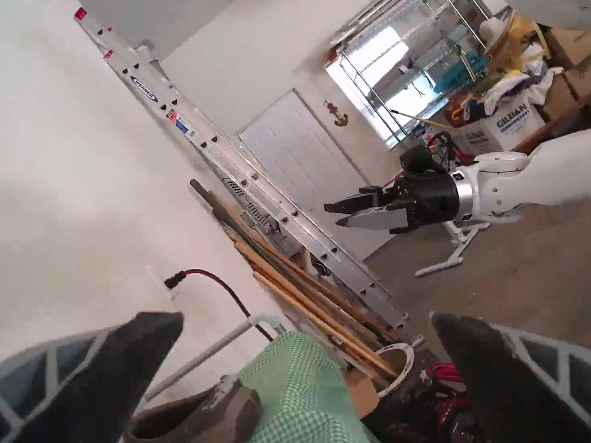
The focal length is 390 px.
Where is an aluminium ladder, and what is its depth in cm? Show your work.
Location: (150, 85)
Edge pixels: (77, 11), (403, 333)
Size in the image = sqrt((403 - 77)**2 + (333 - 11)**2) = 458 px
Real size ~ 268.9 cm
Distance = focal length * real size / size in the image = 390 * 268.9 / 458 = 229.0 cm
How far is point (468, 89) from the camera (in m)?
3.18
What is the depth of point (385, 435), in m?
1.42
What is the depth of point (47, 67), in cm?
127.2
